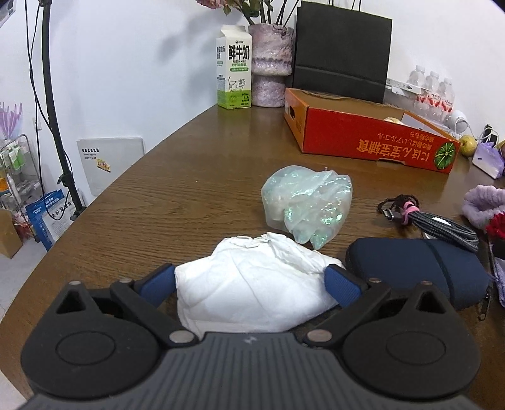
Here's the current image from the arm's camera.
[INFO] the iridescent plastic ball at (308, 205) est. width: 7 cm
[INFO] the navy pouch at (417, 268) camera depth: 13 cm
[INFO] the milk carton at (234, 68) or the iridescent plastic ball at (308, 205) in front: The iridescent plastic ball
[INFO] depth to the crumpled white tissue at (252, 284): 13 cm
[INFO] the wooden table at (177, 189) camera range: 25 cm
